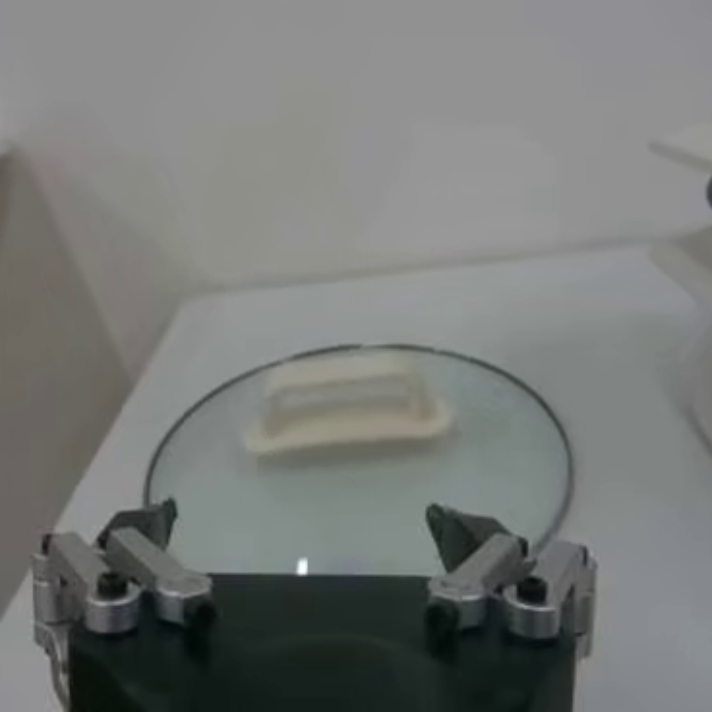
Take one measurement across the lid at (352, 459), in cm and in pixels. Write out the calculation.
True size ≈ 27.0 cm
Edge pixels: (153, 459), (571, 459)
Size in pixels = 571 - 153 = 418 px
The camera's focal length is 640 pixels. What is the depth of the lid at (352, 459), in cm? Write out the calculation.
Depth = focal length × true size / size in pixels = 640 × 27.0 / 418 = 41.3 cm
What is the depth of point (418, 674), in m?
0.124
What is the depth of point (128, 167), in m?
0.661
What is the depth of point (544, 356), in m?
0.481
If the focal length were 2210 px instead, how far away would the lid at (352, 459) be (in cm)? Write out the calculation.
Depth = focal length × true size / size in pixels = 2210 × 27.0 / 418 = 142.8 cm
